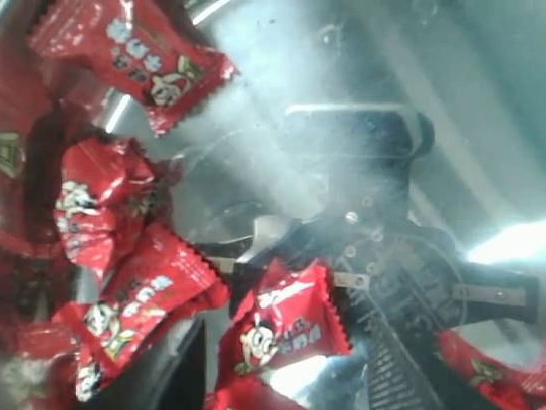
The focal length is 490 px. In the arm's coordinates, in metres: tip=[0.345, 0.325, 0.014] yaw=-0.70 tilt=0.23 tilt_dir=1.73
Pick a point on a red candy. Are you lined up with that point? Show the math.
Red candy: at (284, 333)
Where the gripper would land: (296, 334)
Gap right in the image ~ -0.003 m
Gap up in the image ~ 0.000 m
Image right, in the arm's axes = (cos(yaw), sin(yaw)) = (cos(-0.70), sin(-0.70)) = (0.765, -0.644)
Image up, in the arm's axes = (-sin(yaw), cos(yaw)) = (0.644, 0.765)
Move = gap right * image right + gap up * image up = -0.003 * (0.765, -0.644) + 0.000 * (0.644, 0.765) = (-0.002, 0.002) m
Target = tip + move = (0.345, 0.325) + (-0.002, 0.002) = (0.343, 0.327) m
Length of the move = sqrt((-0.002)**2 + 0.002**2) = 0.003 m
Lined up (within 0.02 m)? 0.003 < 0.02, so yes
